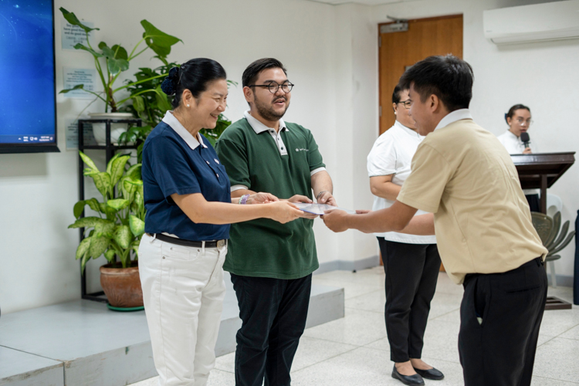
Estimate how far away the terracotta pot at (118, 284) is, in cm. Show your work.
Edges: (120, 263), (120, 307)
True size ≈ 28.5 cm
Size in pixels = 307 - 263 = 44 px
Focal length ≈ 590 px
Distance from the camera = focal length * true size / size in pixels = 590 * 28.5 / 44 = 382.2 cm
